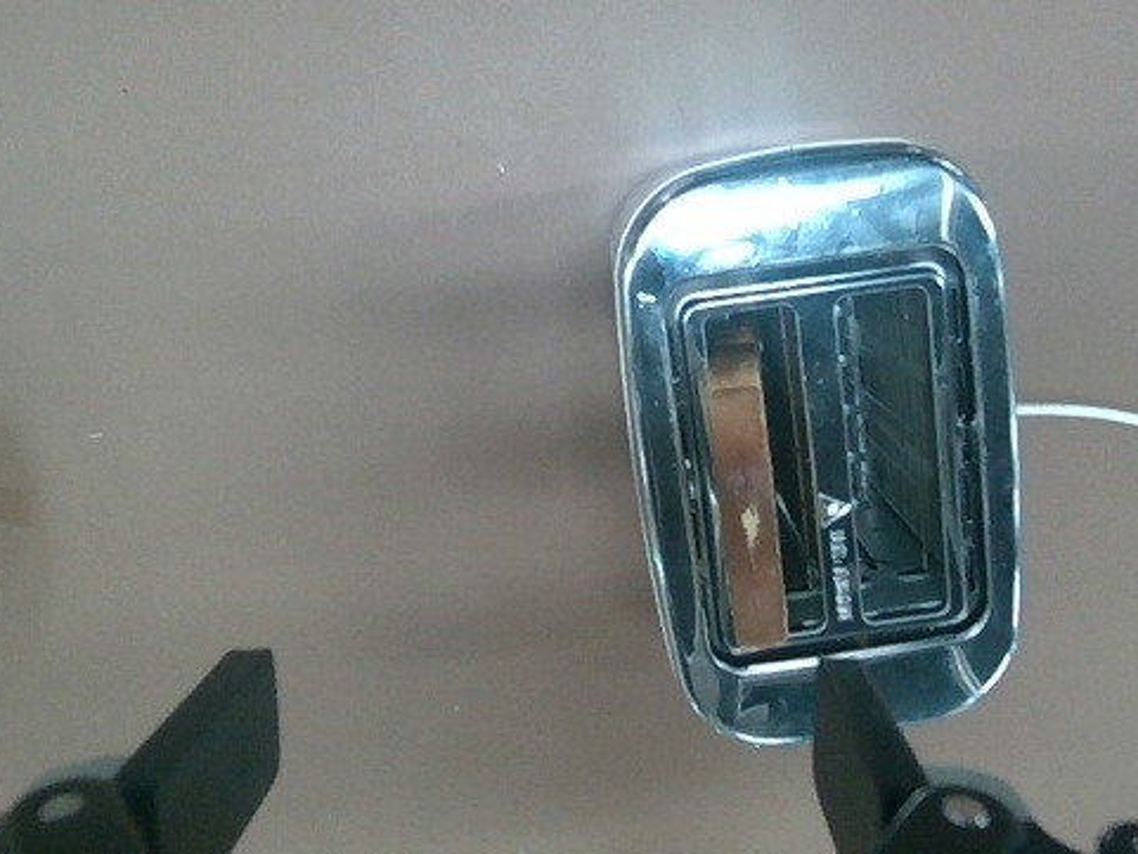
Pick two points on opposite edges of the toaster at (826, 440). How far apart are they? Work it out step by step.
Actual span ≈ 15.6 cm
Endpoints: (632, 459), (1014, 423)
Span in pixels = √((1014 − 632)² + (459 − 423)²) = 384 px
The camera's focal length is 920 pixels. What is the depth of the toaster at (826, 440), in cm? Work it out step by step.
Depth = focal length × actual span ÷ span in pixels = 920 × 15.6 ÷ 384 = 37.4 cm
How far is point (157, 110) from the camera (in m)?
0.516
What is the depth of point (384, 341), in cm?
54.2
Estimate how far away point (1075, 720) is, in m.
0.597
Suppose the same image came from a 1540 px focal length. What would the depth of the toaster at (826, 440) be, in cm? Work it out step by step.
Depth = focal length × actual span ÷ span in pixels = 1540 × 15.6 ÷ 384 = 62.6 cm
